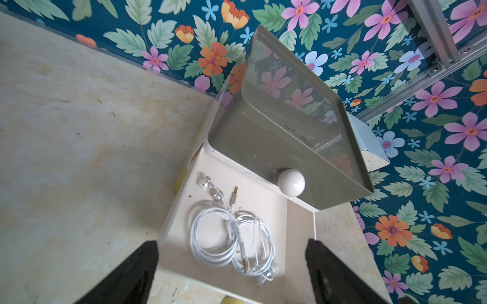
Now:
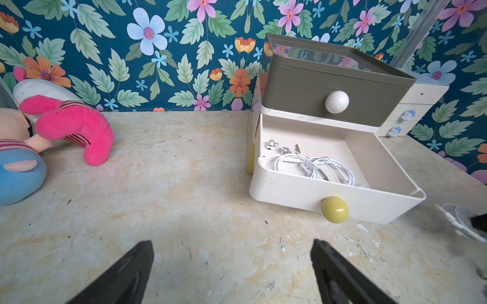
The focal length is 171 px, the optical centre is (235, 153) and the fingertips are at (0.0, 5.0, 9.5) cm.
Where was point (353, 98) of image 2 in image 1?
[310, 185]
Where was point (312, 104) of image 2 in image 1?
[264, 168]
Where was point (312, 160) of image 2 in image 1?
[240, 220]
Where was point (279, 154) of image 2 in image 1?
[209, 198]
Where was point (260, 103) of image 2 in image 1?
[207, 137]
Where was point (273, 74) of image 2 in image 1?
[230, 117]
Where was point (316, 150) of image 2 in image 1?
[253, 198]
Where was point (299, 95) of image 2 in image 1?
[254, 154]
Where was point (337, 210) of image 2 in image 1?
out of view
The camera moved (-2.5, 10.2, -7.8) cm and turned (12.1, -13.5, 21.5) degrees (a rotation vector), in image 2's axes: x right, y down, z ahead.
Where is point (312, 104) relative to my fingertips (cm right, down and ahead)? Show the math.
In image 1: (264, 168)
Lens distortion: small
With the camera's turn undone = (264, 168) rotated by (-12.1, 13.5, -21.5) degrees = (320, 186)
Parallax in y = 186 - 104 = 82 px
Pixels from centre = 186 - 153 = 33 px
Depth = (focal length · move down - pixels from centre · move ahead) / parallax = (171 · 10.2 - 33 · (-7.8)) / 82 = (1744.2 - (-257.4)) / 82 = 2001.6 / 82 = 24.4 cm
Right of the camera ≈ 11.0 cm
Down from the camera ≈ -6.6 cm
Offset = (right, down, depth) - fingertips = (11.0, -6.6, 24.4) - (0.0, 5.0, 9.5) = (11.0, -11.6, 14.9) cm
Between the fingers? no
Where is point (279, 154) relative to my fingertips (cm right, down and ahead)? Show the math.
In image 1: (209, 198)
Lens distortion: small
With the camera's turn undone = (209, 198) rotated by (-12.1, 13.5, -21.5) degrees = (275, 238)
Parallax in y = 238 - 154 = 84 px
Pixels from centre = 238 - 153 = 85 px
Depth = (focal length · move down - pixels from centre · move ahead) / parallax = (171 · 10.2 - 85 · (-7.8)) / 84 = (1744.2 - (-663)) / 84 = 2407.2 / 84 = 28.7 cm
Right of the camera = (x - centre x) · depth / focal length = (279 - 235) · 28.7 / 171 = 7.4 cm
Down from the camera = (y - centre y) · depth / focal length = (154 - 153) · 28.7 / 171 = 0.2 cm
Offset = (right, down, depth) - fingertips = (7.4, 0.2, 28.7) - (0.0, 5.0, 9.5) = (7.4, -4.8, 19.2) cm
Between the fingers? no
